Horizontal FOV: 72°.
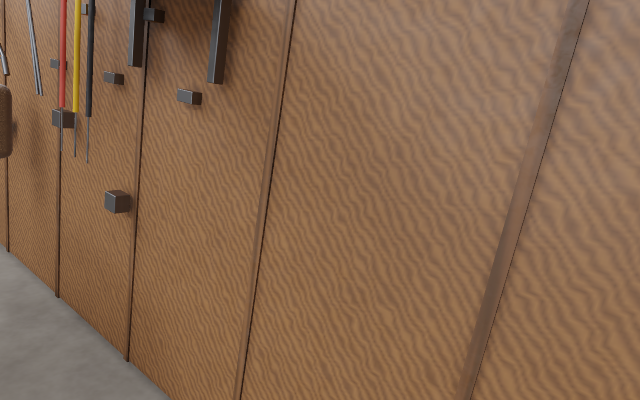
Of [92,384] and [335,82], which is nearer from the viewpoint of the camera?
[335,82]

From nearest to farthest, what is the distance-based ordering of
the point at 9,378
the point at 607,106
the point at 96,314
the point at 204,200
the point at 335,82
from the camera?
the point at 607,106
the point at 335,82
the point at 204,200
the point at 9,378
the point at 96,314

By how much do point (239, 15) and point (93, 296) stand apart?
73.82 inches

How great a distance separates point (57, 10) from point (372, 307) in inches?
94.79

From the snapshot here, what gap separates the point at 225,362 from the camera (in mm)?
1883

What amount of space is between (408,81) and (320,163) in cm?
39.3

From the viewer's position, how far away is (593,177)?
0.995m

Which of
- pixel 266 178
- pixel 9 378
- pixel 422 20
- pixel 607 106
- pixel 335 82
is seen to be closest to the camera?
pixel 607 106

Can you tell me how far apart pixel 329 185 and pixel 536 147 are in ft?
2.071

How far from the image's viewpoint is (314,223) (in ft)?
4.931

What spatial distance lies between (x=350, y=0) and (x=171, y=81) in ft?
3.076

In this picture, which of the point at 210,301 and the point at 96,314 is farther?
the point at 96,314

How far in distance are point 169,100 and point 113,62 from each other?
0.498 metres

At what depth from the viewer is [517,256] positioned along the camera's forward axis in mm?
1112

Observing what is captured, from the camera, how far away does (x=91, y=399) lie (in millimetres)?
2102

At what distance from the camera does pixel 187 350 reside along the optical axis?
80.59 inches

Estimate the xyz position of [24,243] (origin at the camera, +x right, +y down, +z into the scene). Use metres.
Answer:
(-2.111, 0.311, 3.150)

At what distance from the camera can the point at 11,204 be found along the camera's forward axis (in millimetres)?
3224

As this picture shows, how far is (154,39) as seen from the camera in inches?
76.63

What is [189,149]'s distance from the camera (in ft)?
6.161

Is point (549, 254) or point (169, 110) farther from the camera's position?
point (169, 110)

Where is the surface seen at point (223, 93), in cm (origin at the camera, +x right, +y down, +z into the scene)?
(-37.4, -41.3, 171.1)

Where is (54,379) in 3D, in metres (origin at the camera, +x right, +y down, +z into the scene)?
(-1.316, 0.890, 2.185)
